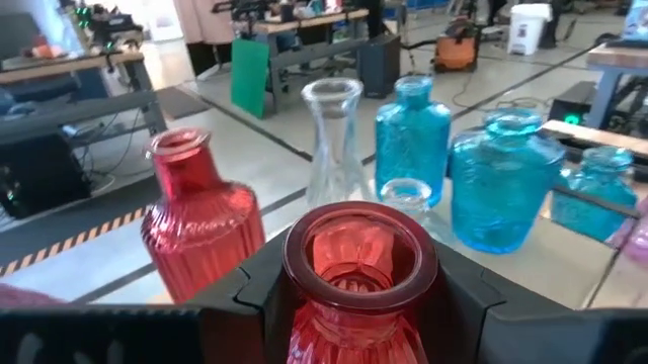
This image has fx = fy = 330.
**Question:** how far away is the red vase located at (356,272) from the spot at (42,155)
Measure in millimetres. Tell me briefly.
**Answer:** Roughly 2724 mm in a straight line.

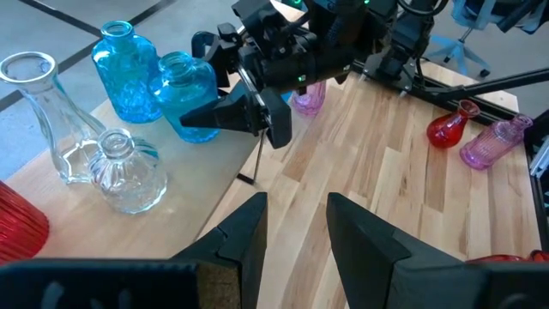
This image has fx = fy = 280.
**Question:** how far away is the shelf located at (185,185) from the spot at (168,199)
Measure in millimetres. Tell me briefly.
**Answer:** Roughly 23 mm in a straight line.

